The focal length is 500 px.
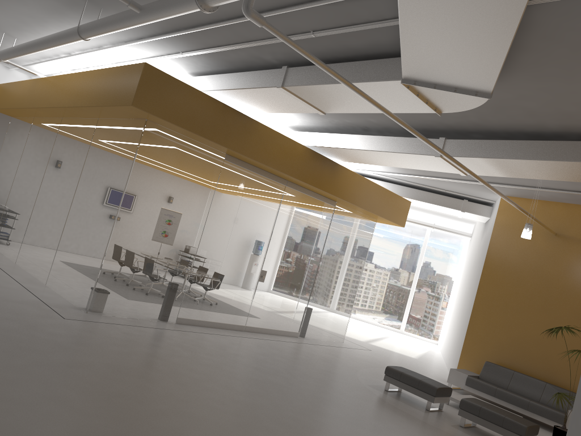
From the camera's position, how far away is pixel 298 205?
36.2 ft

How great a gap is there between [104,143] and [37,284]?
2859 mm

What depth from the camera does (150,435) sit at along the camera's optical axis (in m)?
4.28

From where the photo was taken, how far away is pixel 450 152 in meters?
8.11

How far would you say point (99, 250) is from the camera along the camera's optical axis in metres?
8.26

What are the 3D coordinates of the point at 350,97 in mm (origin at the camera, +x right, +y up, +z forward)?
(825, 1662, 6936)

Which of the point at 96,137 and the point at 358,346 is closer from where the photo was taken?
the point at 96,137

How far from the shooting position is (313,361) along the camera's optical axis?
9.42 metres

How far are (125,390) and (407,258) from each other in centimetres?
1618

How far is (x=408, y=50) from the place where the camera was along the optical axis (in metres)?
5.08

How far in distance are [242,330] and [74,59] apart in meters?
6.74

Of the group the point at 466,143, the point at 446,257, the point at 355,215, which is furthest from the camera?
the point at 446,257

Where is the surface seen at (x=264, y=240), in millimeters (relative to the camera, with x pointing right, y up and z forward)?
(-538, -479, 10491)

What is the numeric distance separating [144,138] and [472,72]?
5302 mm

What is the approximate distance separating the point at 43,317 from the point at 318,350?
5.63 m

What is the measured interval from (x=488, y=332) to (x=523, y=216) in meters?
2.73

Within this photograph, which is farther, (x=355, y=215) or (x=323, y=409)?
(x=355, y=215)

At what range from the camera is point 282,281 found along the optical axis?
1103cm

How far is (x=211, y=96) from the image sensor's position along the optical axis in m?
8.93

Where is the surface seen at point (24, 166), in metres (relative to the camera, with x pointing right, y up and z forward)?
(-6.28, 1.21, 11.87)

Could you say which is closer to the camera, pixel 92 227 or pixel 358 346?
pixel 92 227

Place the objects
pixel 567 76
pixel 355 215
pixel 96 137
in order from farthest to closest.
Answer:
pixel 355 215
pixel 96 137
pixel 567 76

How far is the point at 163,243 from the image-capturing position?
884cm
